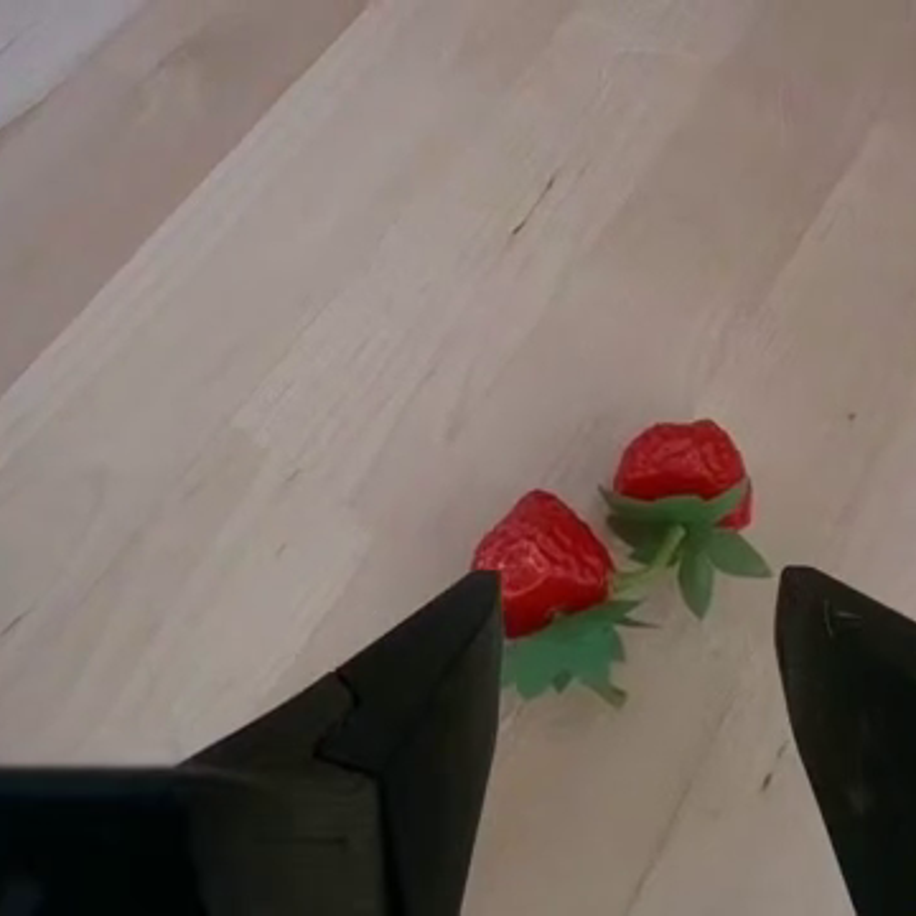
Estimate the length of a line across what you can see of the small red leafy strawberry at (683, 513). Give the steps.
Actual size ≈ 4.2 cm
Endpoints: (672, 424), (696, 613)
Apparent size = sqrt((696 - 672)^2 + (613 - 424)^2) = 191 px
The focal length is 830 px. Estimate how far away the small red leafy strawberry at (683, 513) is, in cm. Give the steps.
Depth = focal length * actual size / apparent size = 830 * 4.2 / 191 = 18.3 cm
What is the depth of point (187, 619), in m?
0.18
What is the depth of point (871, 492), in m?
0.21
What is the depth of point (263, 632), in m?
0.18
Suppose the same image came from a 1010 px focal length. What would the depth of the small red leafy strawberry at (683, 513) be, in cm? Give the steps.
Depth = focal length * actual size / apparent size = 1010 * 4.2 / 191 = 22.2 cm
